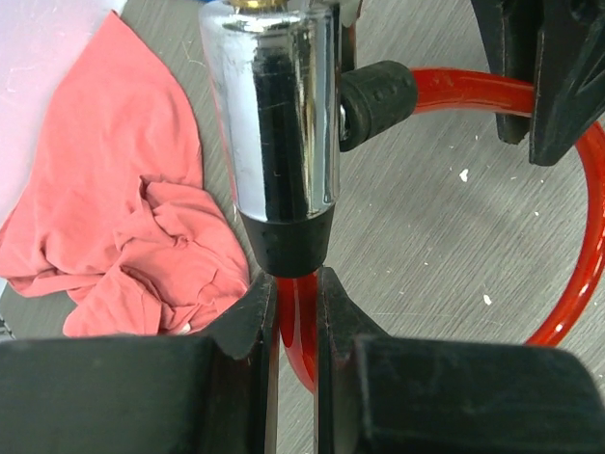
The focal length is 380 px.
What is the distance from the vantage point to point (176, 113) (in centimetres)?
46.0

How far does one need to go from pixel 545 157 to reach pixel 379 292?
0.218 metres

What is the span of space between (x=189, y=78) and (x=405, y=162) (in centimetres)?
29.1

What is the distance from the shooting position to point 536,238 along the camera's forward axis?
0.299 meters

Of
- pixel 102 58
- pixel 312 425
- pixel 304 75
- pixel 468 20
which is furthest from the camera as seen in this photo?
pixel 102 58

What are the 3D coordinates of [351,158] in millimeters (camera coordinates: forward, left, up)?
(370, -48, 67)

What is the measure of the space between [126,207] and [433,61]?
0.391 m

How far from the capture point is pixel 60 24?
50.6 cm

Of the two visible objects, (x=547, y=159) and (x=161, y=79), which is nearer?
(x=547, y=159)

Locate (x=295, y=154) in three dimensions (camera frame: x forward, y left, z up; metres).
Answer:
(0.084, 0.002, 0.016)

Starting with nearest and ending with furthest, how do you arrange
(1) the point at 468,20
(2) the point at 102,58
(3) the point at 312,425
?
1. (1) the point at 468,20
2. (3) the point at 312,425
3. (2) the point at 102,58

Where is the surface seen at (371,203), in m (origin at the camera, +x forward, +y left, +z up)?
(0.360, -0.065, 0.022)

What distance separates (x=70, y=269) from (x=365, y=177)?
40.1 cm

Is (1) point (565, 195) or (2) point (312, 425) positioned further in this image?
(2) point (312, 425)

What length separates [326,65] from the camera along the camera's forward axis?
0.253 feet

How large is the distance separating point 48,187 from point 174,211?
0.269 metres

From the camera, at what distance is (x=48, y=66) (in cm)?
52.2

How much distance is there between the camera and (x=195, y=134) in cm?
45.1

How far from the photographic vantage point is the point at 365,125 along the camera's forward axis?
9.6 centimetres

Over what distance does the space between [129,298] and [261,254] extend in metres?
0.378

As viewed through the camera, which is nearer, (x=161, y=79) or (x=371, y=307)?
(x=371, y=307)

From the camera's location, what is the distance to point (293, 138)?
82mm

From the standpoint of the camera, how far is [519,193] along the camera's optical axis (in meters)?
0.305
